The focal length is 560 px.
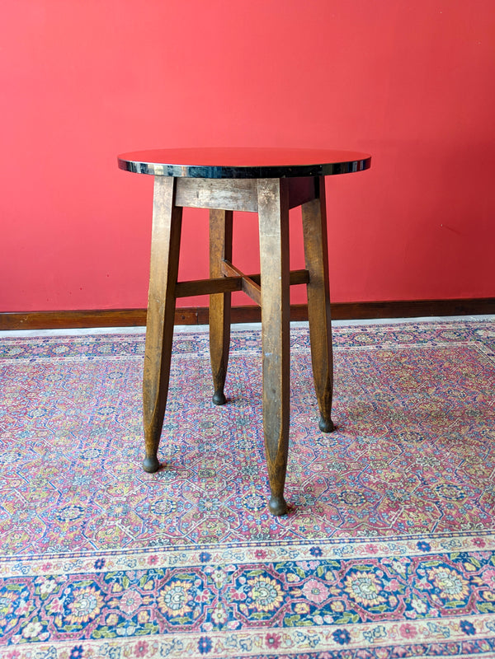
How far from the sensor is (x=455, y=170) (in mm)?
3246

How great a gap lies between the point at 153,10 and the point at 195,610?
2.76 metres

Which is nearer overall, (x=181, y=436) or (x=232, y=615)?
(x=232, y=615)

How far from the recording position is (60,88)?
295 centimetres

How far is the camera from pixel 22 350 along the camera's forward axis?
10.0ft

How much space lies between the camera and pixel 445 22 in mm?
2973

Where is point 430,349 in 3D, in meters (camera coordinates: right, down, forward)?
(1.00, 0.11, 3.06)

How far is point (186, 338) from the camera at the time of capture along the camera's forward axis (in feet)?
10.5

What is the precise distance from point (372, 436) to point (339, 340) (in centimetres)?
98

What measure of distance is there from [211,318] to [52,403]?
0.82m

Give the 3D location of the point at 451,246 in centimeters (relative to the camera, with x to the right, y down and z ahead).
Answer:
(124, -50, 339)

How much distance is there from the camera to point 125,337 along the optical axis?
10.6ft

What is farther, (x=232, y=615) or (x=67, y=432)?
(x=67, y=432)

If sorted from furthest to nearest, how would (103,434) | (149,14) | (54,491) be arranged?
(149,14) → (103,434) → (54,491)

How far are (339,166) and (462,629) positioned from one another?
50.2 inches

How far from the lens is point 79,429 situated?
2311 mm

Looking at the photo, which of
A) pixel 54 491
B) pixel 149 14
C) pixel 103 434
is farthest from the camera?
pixel 149 14

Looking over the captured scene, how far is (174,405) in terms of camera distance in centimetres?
250

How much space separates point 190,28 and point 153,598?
8.76ft

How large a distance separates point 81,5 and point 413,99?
1.81 metres

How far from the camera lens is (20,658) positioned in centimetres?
134

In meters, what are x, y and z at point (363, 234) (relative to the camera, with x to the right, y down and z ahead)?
(0.69, -0.56, 3.31)
